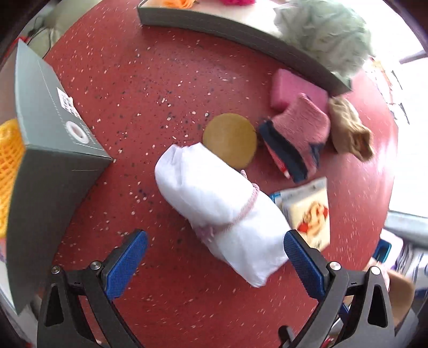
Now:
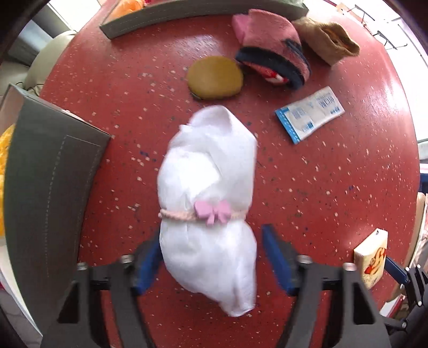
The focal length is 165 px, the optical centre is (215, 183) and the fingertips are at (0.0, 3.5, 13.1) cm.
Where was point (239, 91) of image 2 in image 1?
[246, 166]
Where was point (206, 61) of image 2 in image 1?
[229, 120]
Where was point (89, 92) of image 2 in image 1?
[100, 88]
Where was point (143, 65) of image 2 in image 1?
[166, 86]
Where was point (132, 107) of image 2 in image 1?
[141, 136]
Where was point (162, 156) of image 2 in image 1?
[159, 202]
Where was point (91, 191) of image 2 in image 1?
[83, 203]
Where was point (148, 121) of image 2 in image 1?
[153, 162]
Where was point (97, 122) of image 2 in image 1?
[100, 134]
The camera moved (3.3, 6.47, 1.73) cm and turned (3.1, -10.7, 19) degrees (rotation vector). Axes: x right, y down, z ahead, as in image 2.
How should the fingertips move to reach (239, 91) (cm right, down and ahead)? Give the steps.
Same point in image 1: (246, 166)
Lens distortion: too large to triangulate
Depth by eye ≈ 13.9 cm
Right of the camera ≈ 2.3 cm
Down from the camera ≈ -8.8 cm
Offset = (right, down, depth) − fingertips = (2.3, -8.8, 13.9) − (0.0, 3.5, 13.1) = (2.3, -12.3, 0.8) cm
Would the fingertips close on that exact spot? no
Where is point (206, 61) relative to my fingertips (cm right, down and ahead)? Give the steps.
Same point in image 1: (229, 120)
Lens distortion: too large to triangulate
Depth by eye ≈ 13.8 cm
Right of the camera ≈ -1.0 cm
Down from the camera ≈ -12.6 cm
Offset = (right, down, depth) − fingertips = (-1.0, -12.6, 13.8) − (0.0, 3.5, 13.1) = (-1.0, -16.1, 0.7) cm
Would the fingertips close on that exact spot? no
